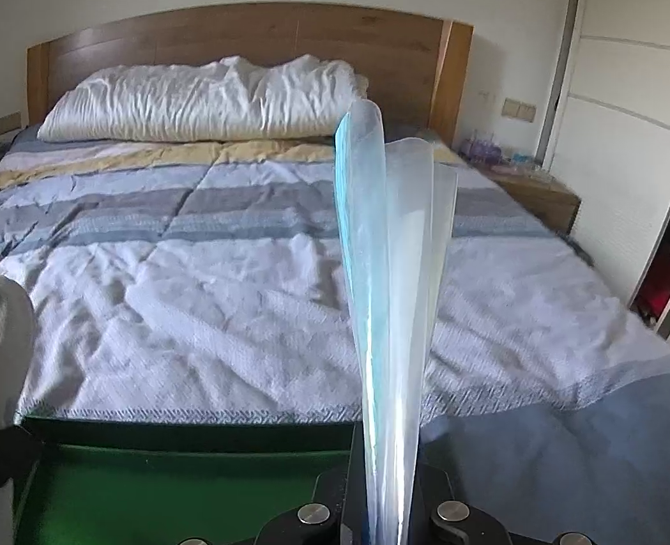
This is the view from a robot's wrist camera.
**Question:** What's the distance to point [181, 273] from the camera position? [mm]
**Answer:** Roughly 451 mm from the viewpoint.

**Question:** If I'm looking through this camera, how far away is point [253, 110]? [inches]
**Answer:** The depth is 39.3 in.

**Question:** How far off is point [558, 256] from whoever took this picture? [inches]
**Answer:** It's roughly 21.8 in from the lens.

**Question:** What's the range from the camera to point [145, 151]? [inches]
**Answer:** Depth: 39.4 in.

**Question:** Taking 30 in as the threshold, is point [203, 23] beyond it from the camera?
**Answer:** yes

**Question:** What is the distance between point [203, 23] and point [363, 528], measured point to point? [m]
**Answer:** Around 1.610 m.

